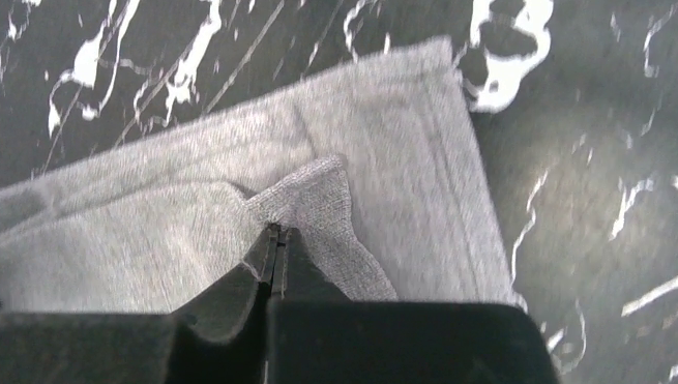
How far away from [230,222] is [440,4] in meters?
0.101

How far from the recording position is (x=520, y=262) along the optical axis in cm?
14.0

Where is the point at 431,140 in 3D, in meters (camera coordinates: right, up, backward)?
(0.028, 0.016, -0.143)

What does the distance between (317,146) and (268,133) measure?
0.019m

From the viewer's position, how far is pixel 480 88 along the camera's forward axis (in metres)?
0.139

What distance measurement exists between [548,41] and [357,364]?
0.130m

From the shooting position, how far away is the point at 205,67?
16.2 cm

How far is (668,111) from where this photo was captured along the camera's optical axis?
12.7 centimetres

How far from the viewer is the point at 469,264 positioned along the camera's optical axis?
0.144 meters

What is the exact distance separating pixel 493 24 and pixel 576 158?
4.6 cm

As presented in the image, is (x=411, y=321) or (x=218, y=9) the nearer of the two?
(x=411, y=321)

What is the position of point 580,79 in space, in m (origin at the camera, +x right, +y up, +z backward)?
(0.068, 0.032, -0.132)

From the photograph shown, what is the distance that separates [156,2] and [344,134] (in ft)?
0.298

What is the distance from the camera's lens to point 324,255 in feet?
0.504

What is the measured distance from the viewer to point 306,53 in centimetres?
15.2

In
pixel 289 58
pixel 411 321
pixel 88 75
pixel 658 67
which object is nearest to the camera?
pixel 411 321

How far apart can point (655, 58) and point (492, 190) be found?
0.055 metres

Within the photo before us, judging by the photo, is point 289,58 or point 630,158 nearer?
point 630,158

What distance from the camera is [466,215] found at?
0.143 metres

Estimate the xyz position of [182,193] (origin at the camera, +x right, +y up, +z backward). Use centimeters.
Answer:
(-6.0, 0.0, -16.6)

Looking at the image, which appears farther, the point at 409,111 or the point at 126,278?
the point at 126,278

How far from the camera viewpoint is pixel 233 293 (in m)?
0.087

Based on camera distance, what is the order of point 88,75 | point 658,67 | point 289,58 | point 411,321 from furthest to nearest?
point 88,75, point 289,58, point 658,67, point 411,321
